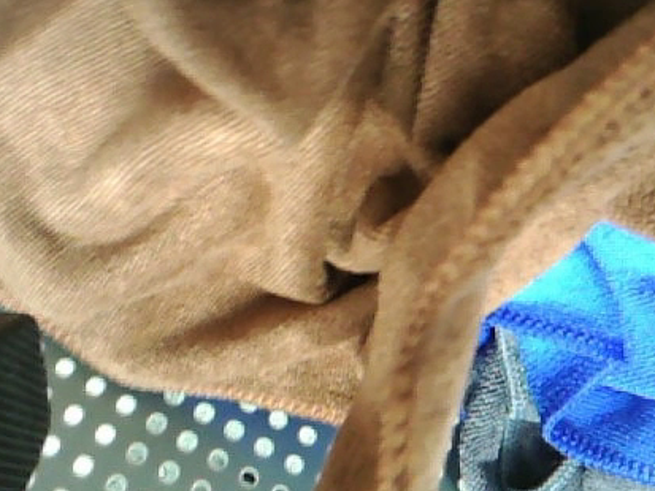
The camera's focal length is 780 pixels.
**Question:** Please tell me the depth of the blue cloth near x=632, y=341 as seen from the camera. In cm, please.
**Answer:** The distance between the lens and the blue cloth near x=632, y=341 is 19.6 centimetres.

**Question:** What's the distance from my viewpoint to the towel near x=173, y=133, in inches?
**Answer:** Looking through the camera, the towel near x=173, y=133 is about 6.6 inches away.

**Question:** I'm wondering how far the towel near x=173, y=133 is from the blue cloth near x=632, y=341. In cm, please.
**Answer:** The blue cloth near x=632, y=341 and the towel near x=173, y=133 are 12.2 centimetres apart.

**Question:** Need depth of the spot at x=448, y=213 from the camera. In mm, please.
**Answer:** The camera sees the spot at x=448, y=213 at a depth of 106 millimetres.

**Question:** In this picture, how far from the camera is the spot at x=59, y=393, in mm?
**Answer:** The depth of the spot at x=59, y=393 is 231 millimetres.

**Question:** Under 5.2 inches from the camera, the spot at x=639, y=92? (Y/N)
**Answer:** Y

